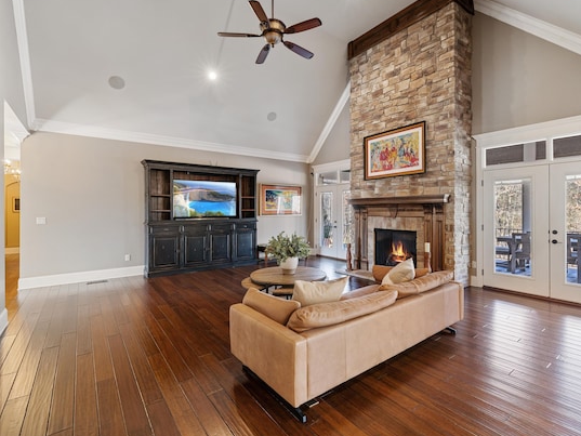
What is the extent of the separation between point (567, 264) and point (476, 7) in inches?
175

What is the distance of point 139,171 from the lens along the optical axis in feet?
21.9

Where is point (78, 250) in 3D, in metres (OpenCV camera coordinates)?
(-4.10, 0.63, 6.12)

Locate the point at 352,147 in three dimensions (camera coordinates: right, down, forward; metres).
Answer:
(1.42, -1.60, 6.69)

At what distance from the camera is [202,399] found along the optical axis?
2.27 m

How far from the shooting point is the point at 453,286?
3.21 metres

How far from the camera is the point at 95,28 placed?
4.81 meters

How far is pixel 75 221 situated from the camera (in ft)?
20.0

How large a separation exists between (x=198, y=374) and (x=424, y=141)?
4850 millimetres

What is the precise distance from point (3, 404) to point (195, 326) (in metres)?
1.66

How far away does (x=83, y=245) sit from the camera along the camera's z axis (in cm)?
617

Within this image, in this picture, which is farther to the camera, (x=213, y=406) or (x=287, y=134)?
(x=287, y=134)

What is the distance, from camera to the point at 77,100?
18.7ft

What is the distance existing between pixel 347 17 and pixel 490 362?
5935 millimetres

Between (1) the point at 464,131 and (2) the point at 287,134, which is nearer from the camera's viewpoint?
(1) the point at 464,131

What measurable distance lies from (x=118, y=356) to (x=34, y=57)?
4958mm

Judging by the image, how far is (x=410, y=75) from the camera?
535 cm

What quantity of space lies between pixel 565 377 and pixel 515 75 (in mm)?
4394

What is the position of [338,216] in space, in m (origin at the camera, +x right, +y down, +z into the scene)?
(1.38, -0.03, 8.41)

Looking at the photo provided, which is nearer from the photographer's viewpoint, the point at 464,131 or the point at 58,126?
the point at 464,131

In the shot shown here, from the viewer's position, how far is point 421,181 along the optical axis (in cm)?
527

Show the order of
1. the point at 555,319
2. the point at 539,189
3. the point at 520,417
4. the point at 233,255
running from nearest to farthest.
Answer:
1. the point at 520,417
2. the point at 555,319
3. the point at 539,189
4. the point at 233,255

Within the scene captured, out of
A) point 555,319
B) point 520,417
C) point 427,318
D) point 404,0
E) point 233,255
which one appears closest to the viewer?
point 520,417
